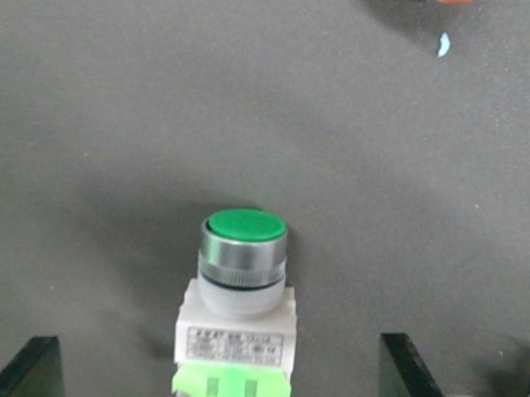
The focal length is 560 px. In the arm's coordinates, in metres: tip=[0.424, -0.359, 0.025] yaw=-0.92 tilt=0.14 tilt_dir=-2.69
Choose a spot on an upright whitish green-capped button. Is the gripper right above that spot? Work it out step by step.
Upright whitish green-capped button: pixel (239, 307)
Going straight down, the gripper lands at: (223, 364)
Gap right in the picture ≈ 0.006 m
Gap up in the picture ≈ 0.017 m
Picture right, in the arm's axes = (cos(yaw), sin(yaw)) = (cos(-0.92), sin(-0.92)) = (0.606, -0.796)
Picture up, in the arm's axes = (-sin(yaw), cos(yaw)) = (0.796, 0.606)
Move = gap right · picture right + gap up · picture up = 0.006 · (0.606, -0.796) + 0.017 · (0.796, 0.606) = (0.017, 0.006) m
New position = tip + move = (0.424, -0.359) + (0.017, 0.006) = (0.441, -0.353) m
Distance to move = √(0.017² + 0.006²) = 0.018 m
Lined up (within 0.02 m)? 0.018 < 0.02, so yes
